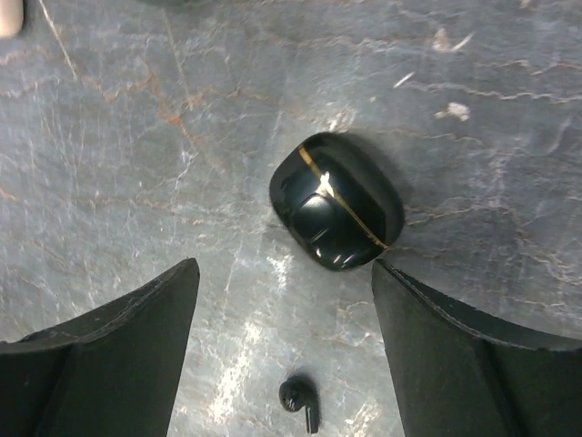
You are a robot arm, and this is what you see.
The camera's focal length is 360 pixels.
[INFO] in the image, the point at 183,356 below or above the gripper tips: below
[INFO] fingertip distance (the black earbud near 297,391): 73 millimeters
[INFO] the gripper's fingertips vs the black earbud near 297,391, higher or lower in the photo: higher
